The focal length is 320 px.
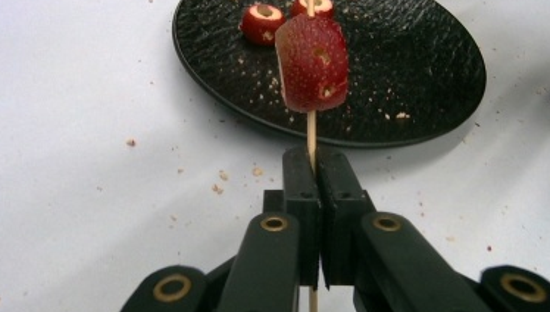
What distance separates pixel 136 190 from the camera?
0.153 meters

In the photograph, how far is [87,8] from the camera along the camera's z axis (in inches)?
9.37

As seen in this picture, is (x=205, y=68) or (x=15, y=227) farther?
(x=205, y=68)

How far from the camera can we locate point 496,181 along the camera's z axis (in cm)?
18.0

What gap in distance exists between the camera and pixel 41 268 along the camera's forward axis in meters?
0.129

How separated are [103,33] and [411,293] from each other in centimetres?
24.8

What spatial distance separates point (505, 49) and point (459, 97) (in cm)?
12.7

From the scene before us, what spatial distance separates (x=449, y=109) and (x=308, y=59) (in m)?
0.138

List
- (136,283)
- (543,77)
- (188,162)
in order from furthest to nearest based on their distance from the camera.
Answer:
(543,77)
(188,162)
(136,283)

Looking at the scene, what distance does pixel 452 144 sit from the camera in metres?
0.194

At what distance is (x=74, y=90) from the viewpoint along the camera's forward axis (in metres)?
0.188

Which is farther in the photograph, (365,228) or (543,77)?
(543,77)

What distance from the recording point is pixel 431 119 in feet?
0.578

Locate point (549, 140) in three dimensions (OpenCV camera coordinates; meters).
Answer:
(0.180, -0.010, 0.206)

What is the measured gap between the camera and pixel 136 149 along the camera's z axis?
16.8 cm

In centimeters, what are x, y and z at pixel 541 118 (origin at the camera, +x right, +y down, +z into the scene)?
(18.5, -2.6, 21.8)

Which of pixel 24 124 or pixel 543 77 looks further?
pixel 543 77

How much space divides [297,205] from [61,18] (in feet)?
0.810

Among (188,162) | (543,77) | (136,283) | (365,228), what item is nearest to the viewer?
(365,228)

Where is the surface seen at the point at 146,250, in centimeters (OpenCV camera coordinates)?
(-5.5, 4.1, 13.7)

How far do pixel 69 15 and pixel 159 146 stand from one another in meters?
0.144

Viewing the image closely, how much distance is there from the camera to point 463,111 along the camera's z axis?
0.593 ft

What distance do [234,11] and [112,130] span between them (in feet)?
0.405
